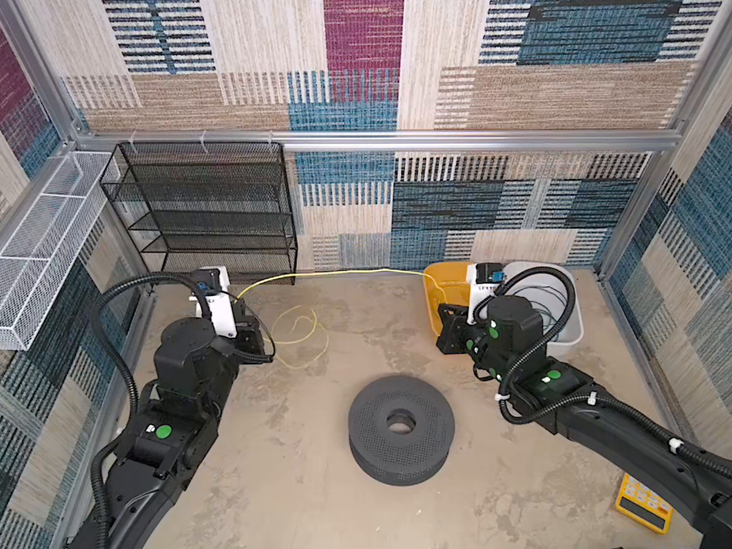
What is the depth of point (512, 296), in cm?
63.7
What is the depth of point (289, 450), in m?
0.927
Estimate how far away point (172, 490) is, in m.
0.487
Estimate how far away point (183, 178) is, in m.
1.052
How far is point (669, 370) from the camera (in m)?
1.045
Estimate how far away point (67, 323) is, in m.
0.933
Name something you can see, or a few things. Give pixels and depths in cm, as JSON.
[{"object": "dark grey cable spool", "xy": [384, 457], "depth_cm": 85.1}, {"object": "black mesh shelf rack", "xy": [196, 213], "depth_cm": 112.3}, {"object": "white wire mesh tray", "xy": [7, 307], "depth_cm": 71.6}]
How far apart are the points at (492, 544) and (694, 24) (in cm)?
97.6
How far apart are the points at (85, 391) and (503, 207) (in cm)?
101.8
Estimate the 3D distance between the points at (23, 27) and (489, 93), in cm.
82.2
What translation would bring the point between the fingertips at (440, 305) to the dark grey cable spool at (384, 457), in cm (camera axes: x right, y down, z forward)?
-9.4, 26.8, 3.2
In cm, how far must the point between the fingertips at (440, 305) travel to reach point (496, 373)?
19.6
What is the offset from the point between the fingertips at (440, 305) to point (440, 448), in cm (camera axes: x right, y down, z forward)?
1.1, 26.1, 6.2
